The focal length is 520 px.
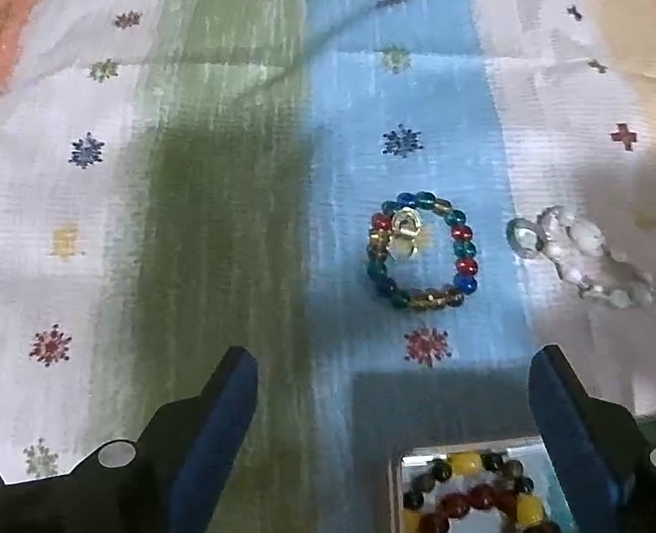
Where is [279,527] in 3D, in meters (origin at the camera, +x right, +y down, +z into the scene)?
(-0.024, 0.114, 0.205)

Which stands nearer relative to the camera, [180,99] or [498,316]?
[498,316]

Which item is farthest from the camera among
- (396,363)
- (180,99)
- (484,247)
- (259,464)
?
(180,99)

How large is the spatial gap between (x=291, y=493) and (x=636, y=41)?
38.1 centimetres

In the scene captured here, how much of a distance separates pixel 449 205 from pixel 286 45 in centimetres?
14.8

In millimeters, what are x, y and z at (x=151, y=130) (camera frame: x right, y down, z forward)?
(-104, -77, 282)

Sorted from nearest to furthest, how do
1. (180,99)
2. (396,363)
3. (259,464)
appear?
(259,464) < (396,363) < (180,99)

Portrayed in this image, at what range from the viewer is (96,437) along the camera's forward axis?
8.50 inches

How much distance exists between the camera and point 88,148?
0.909 feet

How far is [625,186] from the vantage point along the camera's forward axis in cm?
26.9

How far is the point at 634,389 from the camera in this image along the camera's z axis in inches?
9.03

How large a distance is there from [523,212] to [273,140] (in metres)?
0.144

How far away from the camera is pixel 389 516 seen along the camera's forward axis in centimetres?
20.8

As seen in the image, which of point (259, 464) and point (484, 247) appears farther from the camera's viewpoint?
point (484, 247)

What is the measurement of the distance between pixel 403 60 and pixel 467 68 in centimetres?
4.1

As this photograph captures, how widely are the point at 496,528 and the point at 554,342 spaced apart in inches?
3.83

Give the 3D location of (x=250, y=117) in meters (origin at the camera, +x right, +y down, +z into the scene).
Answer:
(-0.046, -0.085, 0.287)

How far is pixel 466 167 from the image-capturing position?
0.276m

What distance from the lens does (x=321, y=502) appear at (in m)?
0.210

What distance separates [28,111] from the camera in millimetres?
285

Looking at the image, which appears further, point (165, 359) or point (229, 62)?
point (229, 62)

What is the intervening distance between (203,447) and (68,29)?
345 millimetres

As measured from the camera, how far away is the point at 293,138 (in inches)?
11.15
